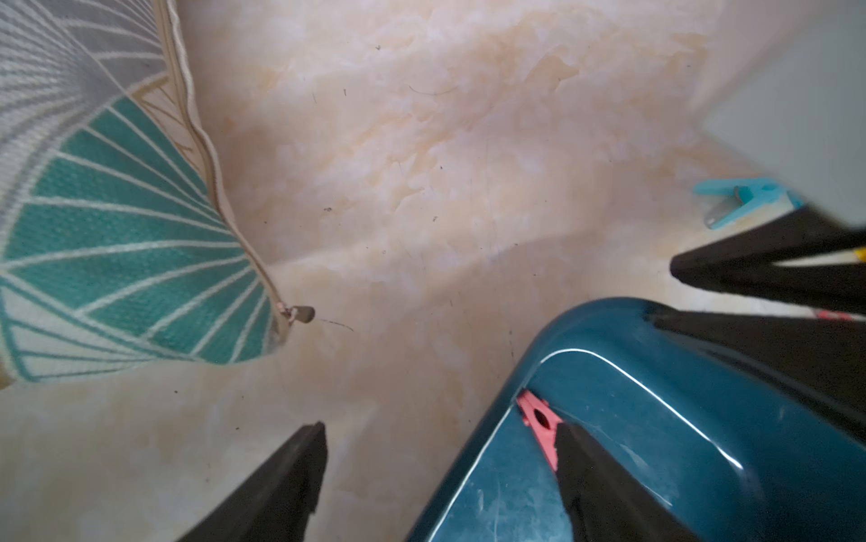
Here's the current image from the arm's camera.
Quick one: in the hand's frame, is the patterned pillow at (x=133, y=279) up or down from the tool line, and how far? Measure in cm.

4.5 centimeters up

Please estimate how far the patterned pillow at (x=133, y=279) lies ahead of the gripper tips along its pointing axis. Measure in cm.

about 1.7 centimeters

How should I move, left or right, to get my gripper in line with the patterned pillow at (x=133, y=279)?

left

